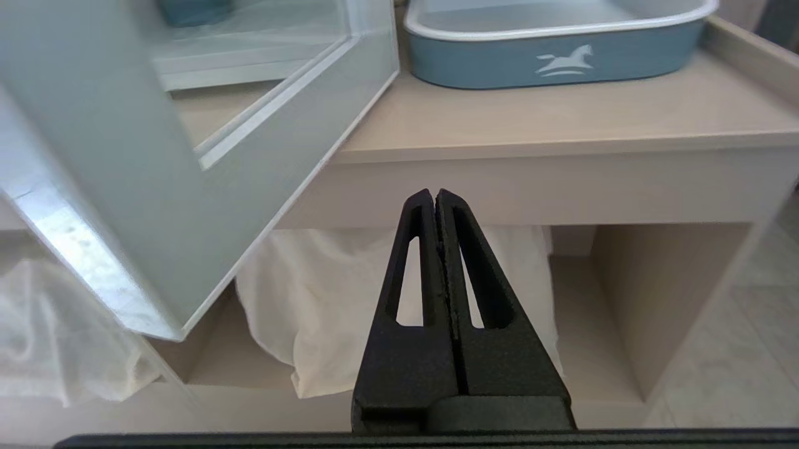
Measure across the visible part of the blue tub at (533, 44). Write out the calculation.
Physical size ~ 31.2 cm
Edge pixels: (410, 44), (696, 44)
Apparent size = 696 - 410 = 286 px
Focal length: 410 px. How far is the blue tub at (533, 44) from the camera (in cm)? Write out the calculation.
Distance = focal length * physical size / apparent size = 410 * 31.2 / 286 = 44.7 cm
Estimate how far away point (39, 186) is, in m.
0.150
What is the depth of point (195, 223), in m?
0.206
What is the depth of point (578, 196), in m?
0.399
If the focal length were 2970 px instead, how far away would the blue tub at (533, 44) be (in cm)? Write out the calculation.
Distance = focal length * physical size / apparent size = 2970 * 31.2 / 286 = 324.0 cm
